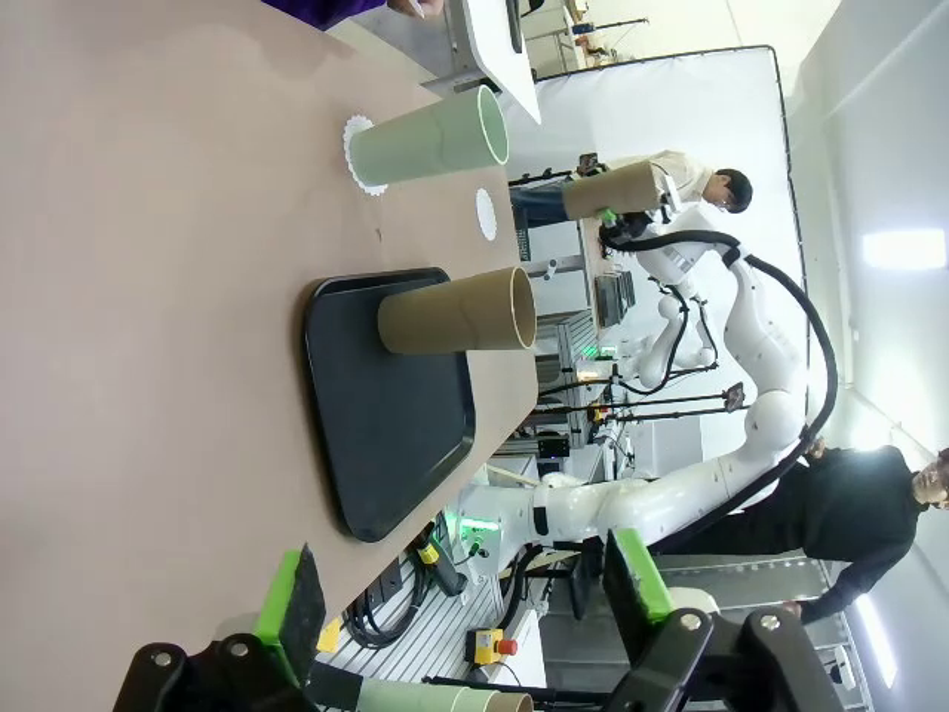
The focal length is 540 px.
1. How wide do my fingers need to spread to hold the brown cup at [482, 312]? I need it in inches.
Looks like 2.8 in.
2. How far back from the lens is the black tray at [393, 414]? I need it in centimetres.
The black tray at [393, 414] sits about 59.4 cm away.
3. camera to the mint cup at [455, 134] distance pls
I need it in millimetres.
About 500 mm from the camera.
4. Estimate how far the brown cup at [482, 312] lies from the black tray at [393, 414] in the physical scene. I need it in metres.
I'd say 0.163 m.
